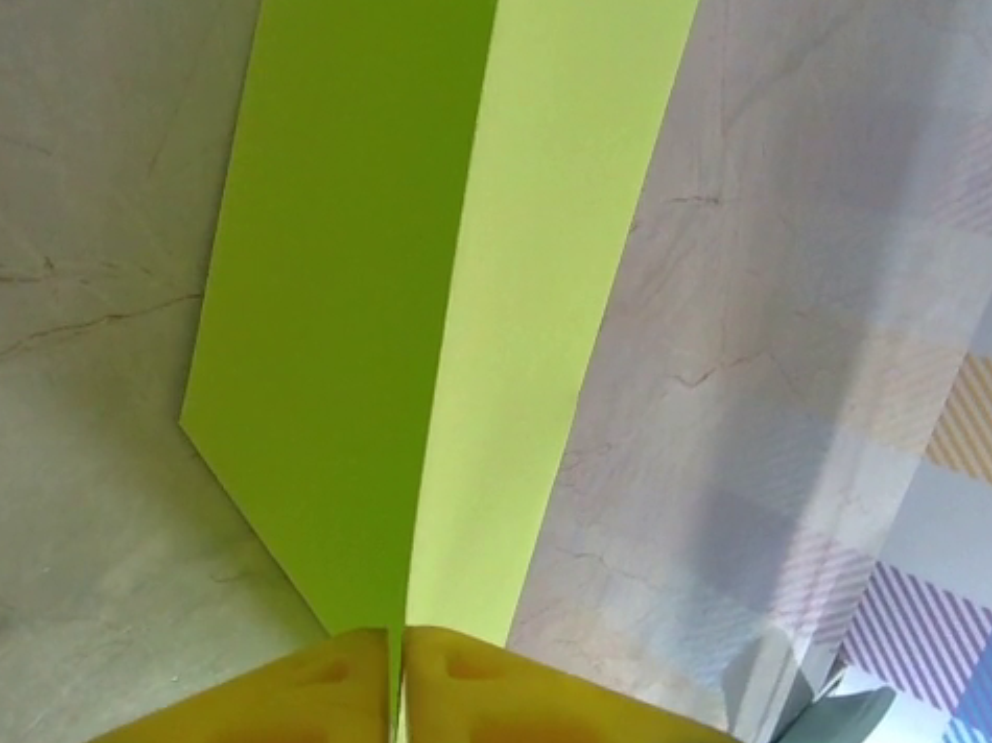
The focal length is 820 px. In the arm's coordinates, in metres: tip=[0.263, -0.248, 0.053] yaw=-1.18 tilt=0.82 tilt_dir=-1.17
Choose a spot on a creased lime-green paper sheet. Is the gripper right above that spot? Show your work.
Creased lime-green paper sheet: at (362, 274)
Where the gripper would land: (215, 541)
Offset right in the picture ≈ 0.009 m
Offset up in the picture ≈ 0.042 m
Picture right, in the arm's axes = (cos(yaw), sin(yaw)) = (cos(-1.18), sin(-1.18)) = (0.381, -0.925)
Picture up, in the arm's axes = (-sin(yaw), cos(yaw)) = (0.925, 0.381)
Move = offset right · picture right + offset up · picture up = 0.009 · (0.381, -0.925) + 0.042 · (0.925, 0.381) = (0.042, 0.008) m
Target = tip + move = (0.263, -0.248) + (0.042, 0.008) = (0.305, -0.240) m
Distance to move = √(0.042² + 0.008²) = 0.043 m
Lined up (within 0.02 m)? 0.043 ≥ 0.02, so no
